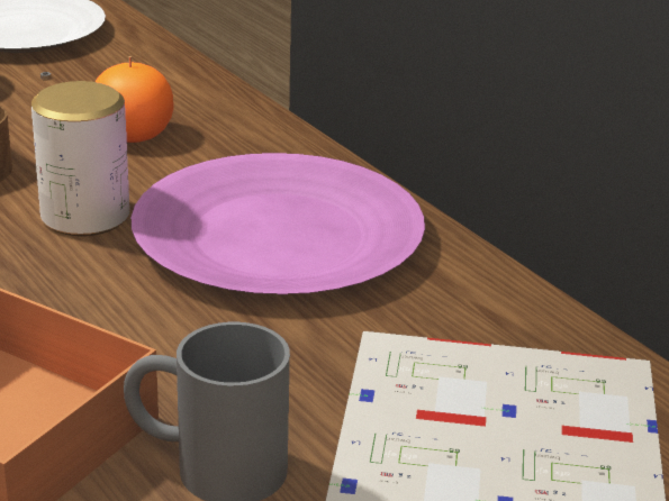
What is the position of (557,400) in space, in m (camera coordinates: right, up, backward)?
(0.154, -0.104, -0.946)

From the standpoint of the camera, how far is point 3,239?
111.5 centimetres

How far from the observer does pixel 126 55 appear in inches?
57.82

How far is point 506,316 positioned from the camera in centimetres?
103.9

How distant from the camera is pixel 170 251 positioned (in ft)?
3.55

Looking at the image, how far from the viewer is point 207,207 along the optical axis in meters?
1.16

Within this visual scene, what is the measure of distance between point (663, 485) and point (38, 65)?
843mm

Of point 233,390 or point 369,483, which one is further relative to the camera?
point 369,483

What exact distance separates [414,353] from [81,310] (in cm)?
25.2

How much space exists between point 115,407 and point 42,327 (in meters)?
0.10

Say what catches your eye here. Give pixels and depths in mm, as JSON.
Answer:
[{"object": "mug", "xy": [224, 416], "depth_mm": 807}, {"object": "plate", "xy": [25, 19], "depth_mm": 1541}]

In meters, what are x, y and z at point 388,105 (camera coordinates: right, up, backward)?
(0.073, 0.197, -1.845)

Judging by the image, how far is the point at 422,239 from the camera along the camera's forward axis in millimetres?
1138

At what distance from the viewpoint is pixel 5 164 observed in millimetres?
1204

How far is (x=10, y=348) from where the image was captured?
96.5cm

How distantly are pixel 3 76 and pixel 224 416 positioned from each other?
71.6 centimetres
